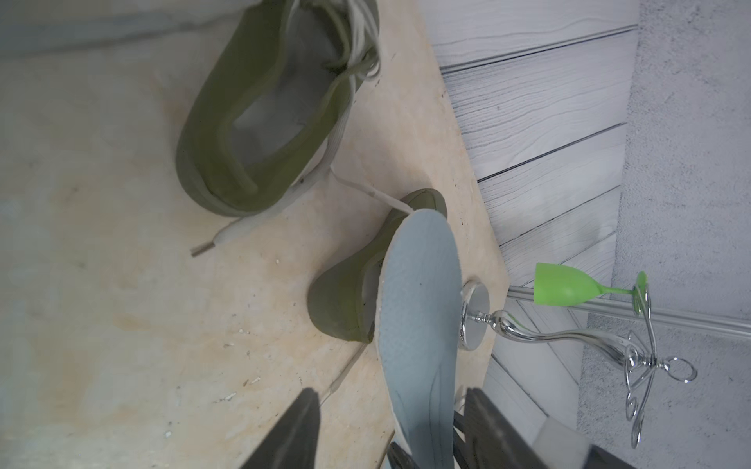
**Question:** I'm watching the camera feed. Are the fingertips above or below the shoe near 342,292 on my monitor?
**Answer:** below

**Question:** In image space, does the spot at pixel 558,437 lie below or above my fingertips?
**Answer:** below

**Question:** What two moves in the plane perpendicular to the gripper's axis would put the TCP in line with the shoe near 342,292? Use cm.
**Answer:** left 3.7 centimeters, then down 5.5 centimeters

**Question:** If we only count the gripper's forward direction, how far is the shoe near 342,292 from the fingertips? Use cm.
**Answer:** 13.5 centimeters

